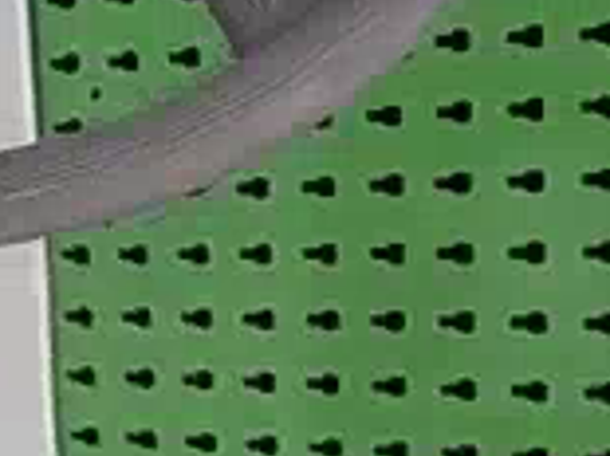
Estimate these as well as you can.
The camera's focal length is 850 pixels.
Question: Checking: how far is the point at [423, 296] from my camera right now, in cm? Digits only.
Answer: 61.1

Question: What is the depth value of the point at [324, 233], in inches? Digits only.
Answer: 24.6

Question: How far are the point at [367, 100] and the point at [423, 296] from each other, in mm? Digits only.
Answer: 146

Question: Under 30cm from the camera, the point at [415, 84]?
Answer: No.

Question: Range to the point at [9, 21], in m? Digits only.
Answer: 0.634

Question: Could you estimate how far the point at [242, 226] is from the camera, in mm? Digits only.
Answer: 639

